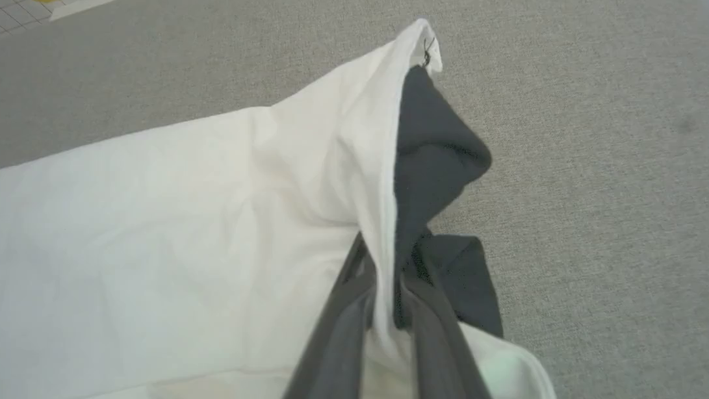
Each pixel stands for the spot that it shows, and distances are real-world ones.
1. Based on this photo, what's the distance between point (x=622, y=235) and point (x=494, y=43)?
14.0cm
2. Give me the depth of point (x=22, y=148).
Point (x=22, y=148) sits about 23.9cm away.
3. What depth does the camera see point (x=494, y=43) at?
20.6cm from the camera.
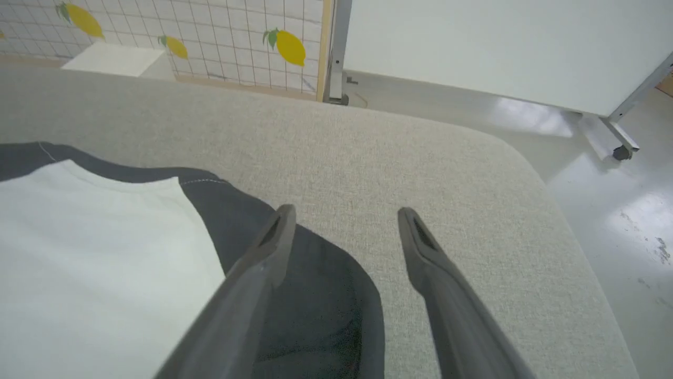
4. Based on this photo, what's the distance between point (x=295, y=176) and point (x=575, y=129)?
127.3cm
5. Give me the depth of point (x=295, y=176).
Point (x=295, y=176) sits about 23.4cm away.
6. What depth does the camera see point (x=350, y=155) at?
26.5cm from the camera.
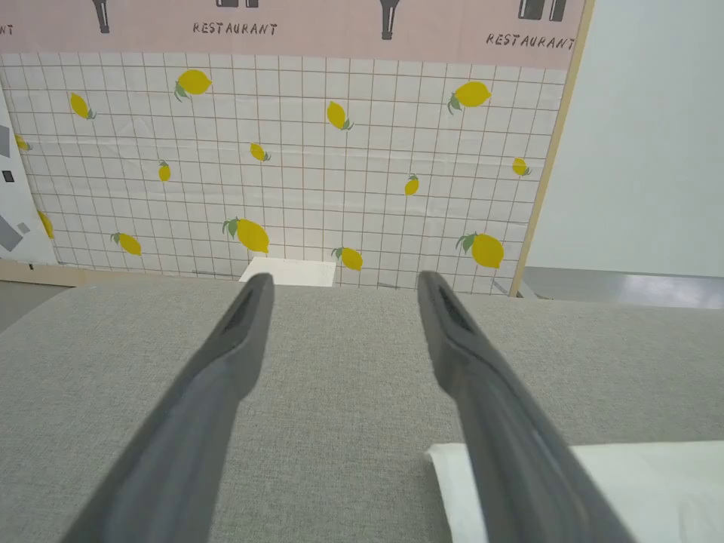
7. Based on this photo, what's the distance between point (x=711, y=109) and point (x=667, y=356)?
93.0cm
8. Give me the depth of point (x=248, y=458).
Point (x=248, y=458) sits about 23.9cm away.
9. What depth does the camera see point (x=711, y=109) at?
92.5cm from the camera.
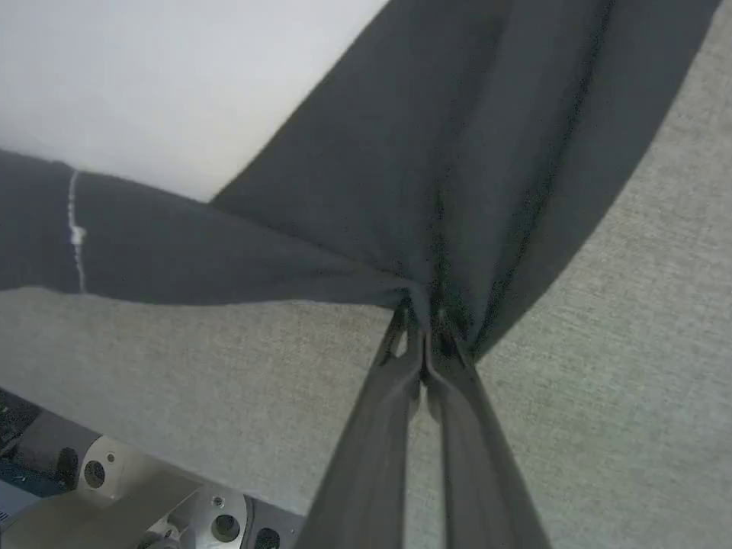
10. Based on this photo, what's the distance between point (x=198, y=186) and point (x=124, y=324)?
5.2cm
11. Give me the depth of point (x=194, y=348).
Point (x=194, y=348) sits about 12.5cm away.
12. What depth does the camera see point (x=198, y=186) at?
11.6cm from the camera.
